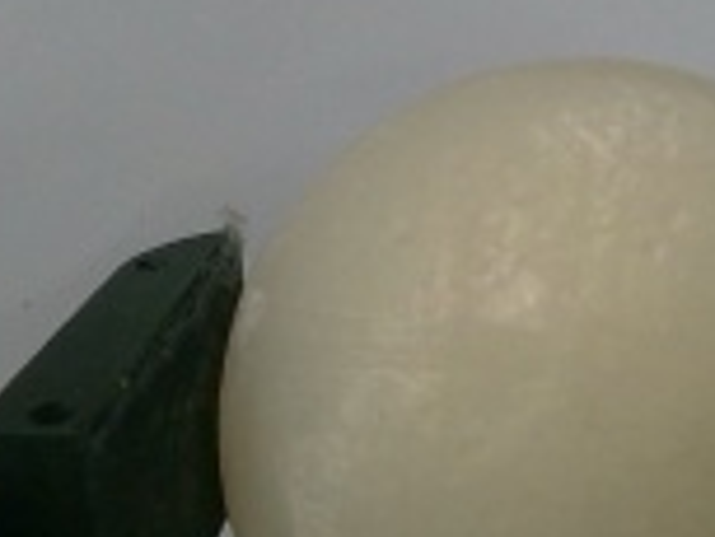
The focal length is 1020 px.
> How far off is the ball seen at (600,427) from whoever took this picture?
2.9 in
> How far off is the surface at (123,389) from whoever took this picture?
2.9 in
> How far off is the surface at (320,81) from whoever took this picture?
6.5 in
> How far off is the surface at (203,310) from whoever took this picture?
3.4 in
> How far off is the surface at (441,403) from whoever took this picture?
3.0 in
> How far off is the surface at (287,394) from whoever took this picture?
3.2 in
